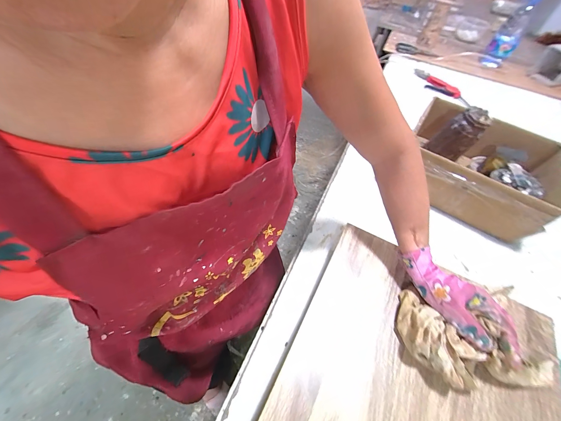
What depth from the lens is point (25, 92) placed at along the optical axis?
4.80 inches

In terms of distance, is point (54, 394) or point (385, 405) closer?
point (385, 405)

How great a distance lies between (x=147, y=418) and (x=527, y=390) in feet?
4.093

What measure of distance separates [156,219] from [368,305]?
337 millimetres

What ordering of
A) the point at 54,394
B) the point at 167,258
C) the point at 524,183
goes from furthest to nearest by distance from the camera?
1. the point at 54,394
2. the point at 524,183
3. the point at 167,258

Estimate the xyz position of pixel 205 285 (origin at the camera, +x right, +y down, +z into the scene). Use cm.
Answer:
(-9.4, 9.4, 31.5)

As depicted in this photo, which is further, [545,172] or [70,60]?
[545,172]

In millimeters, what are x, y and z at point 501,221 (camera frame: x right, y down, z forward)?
(472, 23, 536)

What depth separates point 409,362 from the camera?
346 millimetres

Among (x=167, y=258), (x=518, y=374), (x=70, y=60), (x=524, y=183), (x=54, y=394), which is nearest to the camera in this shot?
(x=70, y=60)

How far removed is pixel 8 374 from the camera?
1096 millimetres

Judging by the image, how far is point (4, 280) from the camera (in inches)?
7.08

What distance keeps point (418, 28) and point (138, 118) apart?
168.4 centimetres

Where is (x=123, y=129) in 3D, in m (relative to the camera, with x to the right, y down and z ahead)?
(-0.093, -0.048, 0.148)

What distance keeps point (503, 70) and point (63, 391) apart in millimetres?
2481

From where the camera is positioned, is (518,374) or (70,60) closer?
(70,60)

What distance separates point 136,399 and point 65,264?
122.9 cm

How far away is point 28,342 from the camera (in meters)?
1.117

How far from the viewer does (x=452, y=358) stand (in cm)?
31.3

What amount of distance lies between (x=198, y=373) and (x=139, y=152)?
0.590 metres

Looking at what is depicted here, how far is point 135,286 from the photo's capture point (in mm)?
218

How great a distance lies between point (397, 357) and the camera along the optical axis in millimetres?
347

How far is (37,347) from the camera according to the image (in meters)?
1.159
